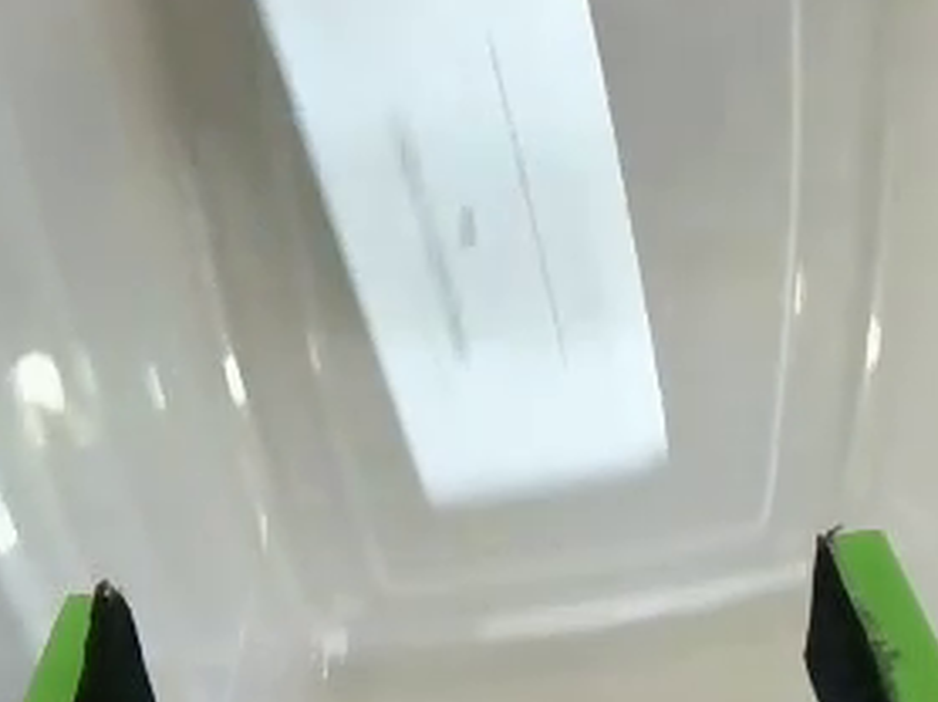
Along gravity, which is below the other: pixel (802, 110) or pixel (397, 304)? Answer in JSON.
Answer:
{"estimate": "pixel (802, 110)"}
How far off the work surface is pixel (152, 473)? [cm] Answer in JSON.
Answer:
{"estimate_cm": 1.7}
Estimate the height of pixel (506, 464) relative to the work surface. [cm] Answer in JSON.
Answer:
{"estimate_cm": 7.0}
